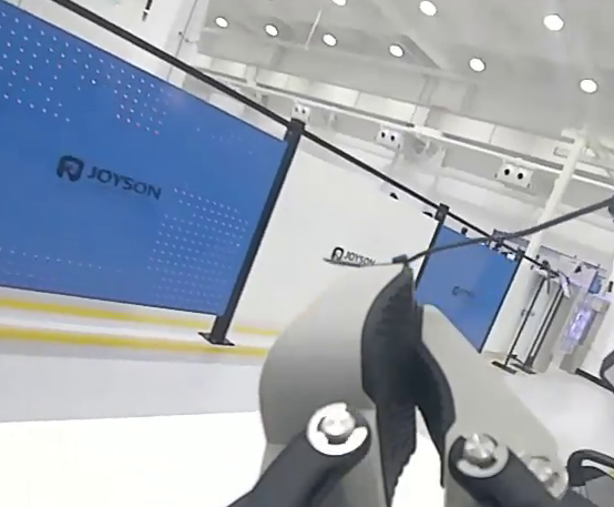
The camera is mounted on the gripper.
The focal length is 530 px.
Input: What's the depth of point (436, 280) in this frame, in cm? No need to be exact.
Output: That's 367 cm.
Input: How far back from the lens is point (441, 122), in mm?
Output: That's 6246 mm.
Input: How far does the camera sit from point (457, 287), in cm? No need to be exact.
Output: Depth: 386 cm.
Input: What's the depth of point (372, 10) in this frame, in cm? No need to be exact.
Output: The depth is 609 cm.
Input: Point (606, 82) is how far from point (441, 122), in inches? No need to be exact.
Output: 73 in
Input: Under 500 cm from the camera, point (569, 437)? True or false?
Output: true
